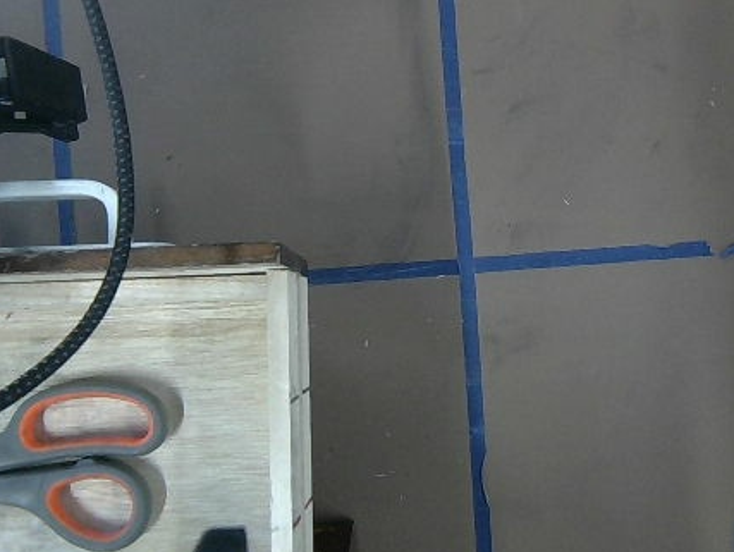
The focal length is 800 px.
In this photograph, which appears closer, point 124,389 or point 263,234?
point 124,389

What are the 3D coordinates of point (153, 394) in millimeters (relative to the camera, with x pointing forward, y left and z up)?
(396, 102, -57)

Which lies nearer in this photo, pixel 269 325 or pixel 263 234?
pixel 269 325

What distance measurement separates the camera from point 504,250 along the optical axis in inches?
19.44

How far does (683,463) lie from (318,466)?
0.231 m

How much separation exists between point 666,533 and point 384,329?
0.222 m

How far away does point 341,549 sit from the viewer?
467 mm

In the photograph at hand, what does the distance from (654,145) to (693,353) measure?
13.3 centimetres

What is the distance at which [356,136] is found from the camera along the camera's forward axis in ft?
1.620

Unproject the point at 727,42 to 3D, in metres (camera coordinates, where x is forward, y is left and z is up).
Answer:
(0.477, -0.224, 0.145)

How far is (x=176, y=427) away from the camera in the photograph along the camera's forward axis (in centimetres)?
39.4

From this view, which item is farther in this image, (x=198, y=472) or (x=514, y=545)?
(x=514, y=545)

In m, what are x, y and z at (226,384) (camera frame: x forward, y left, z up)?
(0.394, 0.068, -0.052)

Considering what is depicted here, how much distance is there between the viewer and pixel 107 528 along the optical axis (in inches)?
15.44

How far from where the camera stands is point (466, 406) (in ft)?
1.648

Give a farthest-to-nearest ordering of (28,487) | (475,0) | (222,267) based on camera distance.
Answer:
(475,0) > (28,487) > (222,267)

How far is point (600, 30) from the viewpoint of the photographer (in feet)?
1.577

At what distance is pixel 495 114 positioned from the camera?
19.22 inches

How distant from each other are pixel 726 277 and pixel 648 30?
0.162 meters

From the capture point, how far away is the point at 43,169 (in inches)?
19.97

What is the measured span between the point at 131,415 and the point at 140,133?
0.190 metres

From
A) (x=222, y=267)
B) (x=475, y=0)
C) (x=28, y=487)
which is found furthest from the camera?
(x=475, y=0)

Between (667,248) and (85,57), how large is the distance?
38.0 centimetres
